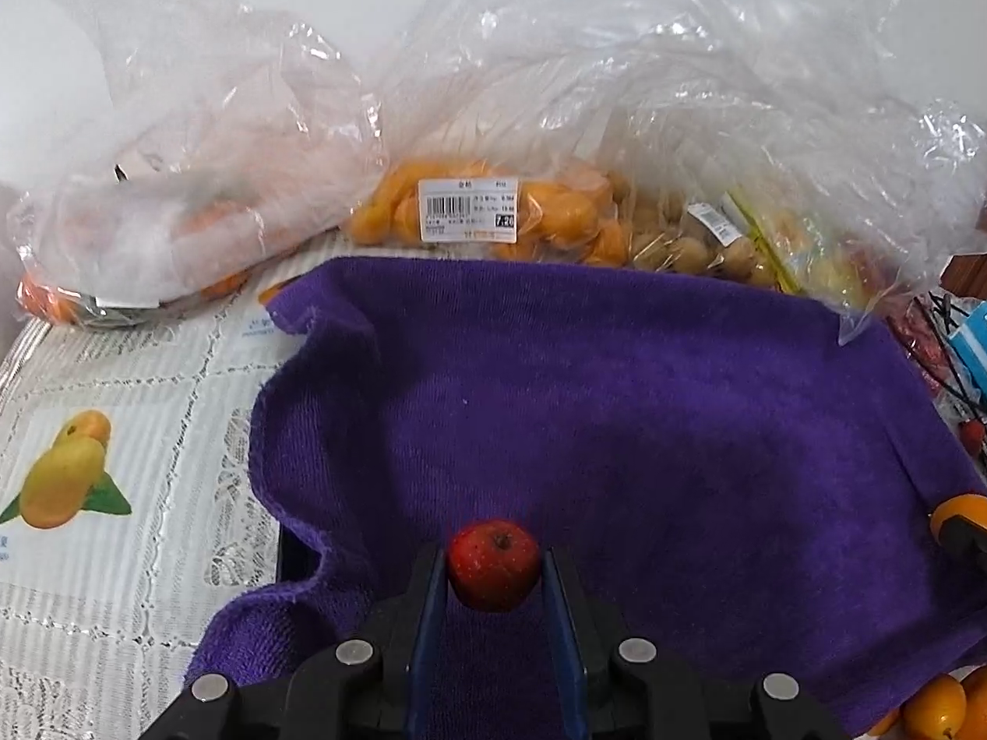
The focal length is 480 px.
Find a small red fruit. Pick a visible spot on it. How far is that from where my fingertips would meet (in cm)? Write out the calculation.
Where the fingertips would meet: pixel (491, 565), depth ≈ 13.1 cm
Small red fruit: pixel (495, 562), depth ≈ 11.8 cm
Ahead = object depth - fingertip depth = 11.8 - 13.1 = -1.3 cm
Right of the fingertips ≈ 0.1 cm
Down from the fingertips ≈ -0.4 cm
Distance = sqrt(ahead^2 + right^2 + down^2) = sqrt((-1.3)^2 + 0.1^2 + (-0.4)^2) = 1.4 cm
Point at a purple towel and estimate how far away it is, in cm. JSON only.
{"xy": [657, 407], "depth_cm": 20.4}
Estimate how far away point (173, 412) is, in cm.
17.7
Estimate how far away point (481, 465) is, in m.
0.175
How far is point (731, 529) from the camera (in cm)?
16.9
